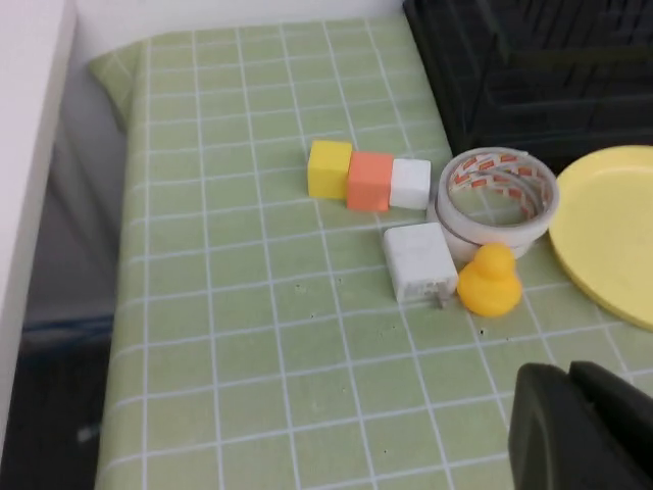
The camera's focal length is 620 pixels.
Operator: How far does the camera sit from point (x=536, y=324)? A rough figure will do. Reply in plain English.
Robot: In this image, the depth of point (x=536, y=324) is roughly 46 centimetres.
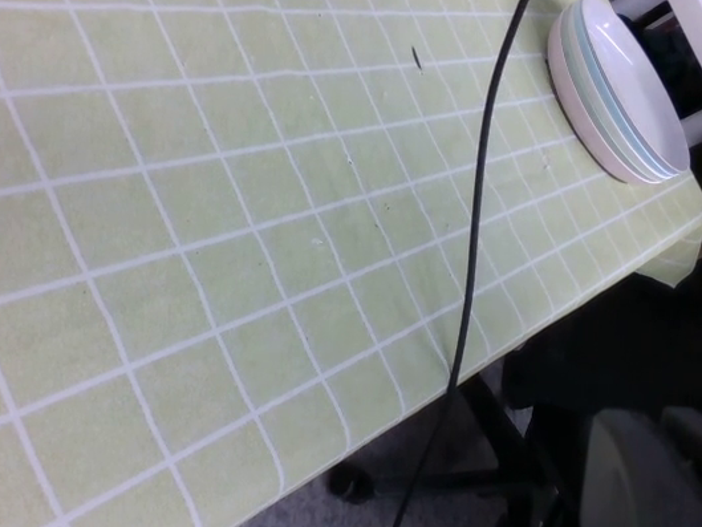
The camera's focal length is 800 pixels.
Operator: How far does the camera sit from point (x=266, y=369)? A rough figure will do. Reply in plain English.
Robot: In this image, the depth of point (x=266, y=369) is roughly 38 centimetres.
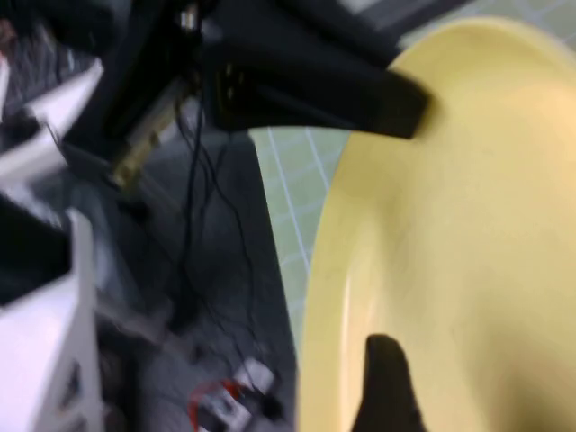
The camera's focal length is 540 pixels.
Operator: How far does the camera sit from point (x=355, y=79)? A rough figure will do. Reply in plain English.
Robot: In this image, the depth of point (x=355, y=79) is roughly 16 centimetres.
